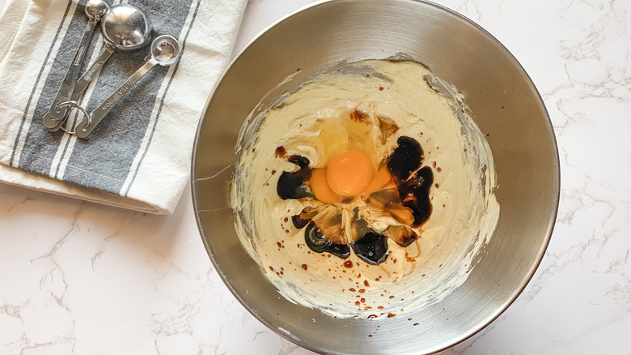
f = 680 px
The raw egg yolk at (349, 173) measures 4 cm across.
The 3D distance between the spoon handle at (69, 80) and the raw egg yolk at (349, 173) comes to 24 cm.
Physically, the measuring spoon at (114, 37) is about 12 cm in length.
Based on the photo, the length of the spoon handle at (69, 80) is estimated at 10 cm.
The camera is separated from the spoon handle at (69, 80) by 56 cm.
